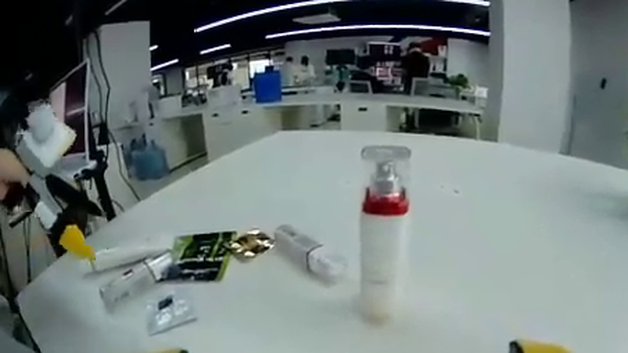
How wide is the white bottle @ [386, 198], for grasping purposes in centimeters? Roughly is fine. ~4 cm
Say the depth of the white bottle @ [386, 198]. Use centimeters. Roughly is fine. ~23 cm
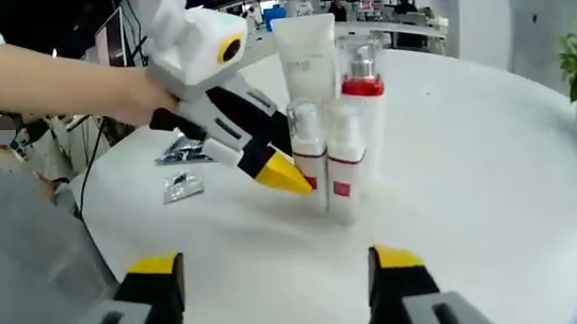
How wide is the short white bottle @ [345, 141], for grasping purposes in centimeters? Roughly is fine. ~3 cm
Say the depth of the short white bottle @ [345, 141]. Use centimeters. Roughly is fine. ~16 cm
